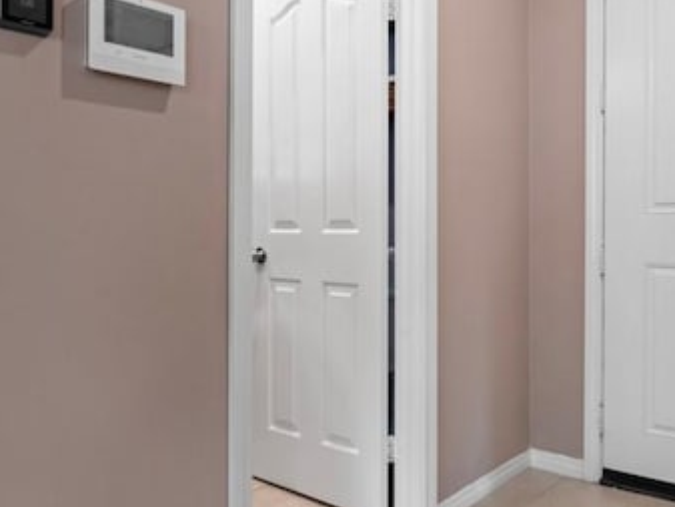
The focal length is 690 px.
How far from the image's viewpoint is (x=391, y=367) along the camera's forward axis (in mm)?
2328

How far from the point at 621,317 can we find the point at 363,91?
4.18ft

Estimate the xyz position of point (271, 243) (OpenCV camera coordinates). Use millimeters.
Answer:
(-242, -37, 2682)

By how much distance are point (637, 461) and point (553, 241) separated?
2.95 ft

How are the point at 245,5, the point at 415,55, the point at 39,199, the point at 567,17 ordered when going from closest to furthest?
the point at 39,199 < the point at 245,5 < the point at 415,55 < the point at 567,17

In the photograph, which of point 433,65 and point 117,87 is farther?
point 433,65

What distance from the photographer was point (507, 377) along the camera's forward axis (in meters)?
2.63

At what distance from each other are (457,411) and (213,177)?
50.6 inches

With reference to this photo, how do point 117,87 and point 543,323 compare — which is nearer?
point 117,87

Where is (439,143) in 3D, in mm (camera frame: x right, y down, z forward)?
(348, -370, 2285)

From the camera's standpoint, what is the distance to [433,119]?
221 centimetres

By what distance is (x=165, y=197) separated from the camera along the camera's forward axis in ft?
5.00

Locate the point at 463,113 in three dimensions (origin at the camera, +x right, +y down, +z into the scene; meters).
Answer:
(0.45, -0.49, 2.39)

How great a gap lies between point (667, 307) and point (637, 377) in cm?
29

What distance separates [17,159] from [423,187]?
1.22 metres

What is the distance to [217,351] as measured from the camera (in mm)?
1627

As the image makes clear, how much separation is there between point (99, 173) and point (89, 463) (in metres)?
0.57

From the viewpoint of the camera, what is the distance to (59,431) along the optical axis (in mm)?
1376

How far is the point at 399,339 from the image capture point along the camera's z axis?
88.8 inches

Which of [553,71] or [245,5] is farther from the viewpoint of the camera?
[553,71]

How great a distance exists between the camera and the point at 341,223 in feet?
7.86

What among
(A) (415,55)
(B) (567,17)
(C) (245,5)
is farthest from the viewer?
(B) (567,17)

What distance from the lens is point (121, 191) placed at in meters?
1.45
